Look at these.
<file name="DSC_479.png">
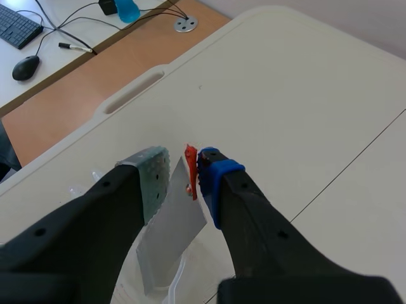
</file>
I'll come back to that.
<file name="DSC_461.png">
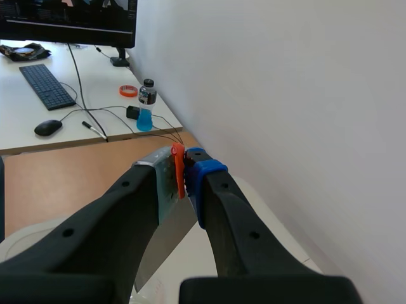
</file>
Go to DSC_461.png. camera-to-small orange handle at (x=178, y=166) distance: 12 cm
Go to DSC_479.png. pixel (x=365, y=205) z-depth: 24 cm
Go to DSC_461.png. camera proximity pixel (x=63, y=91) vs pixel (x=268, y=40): Pixel (x=268, y=40)
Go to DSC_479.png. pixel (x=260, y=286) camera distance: 4 cm
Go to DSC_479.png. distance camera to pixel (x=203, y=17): 77 cm
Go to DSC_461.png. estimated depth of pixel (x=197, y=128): 110 cm
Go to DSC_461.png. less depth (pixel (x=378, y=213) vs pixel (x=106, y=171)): Pixel (x=378, y=213)
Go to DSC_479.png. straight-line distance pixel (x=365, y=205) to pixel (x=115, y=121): 31 cm
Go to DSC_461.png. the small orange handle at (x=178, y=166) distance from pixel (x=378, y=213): 58 cm
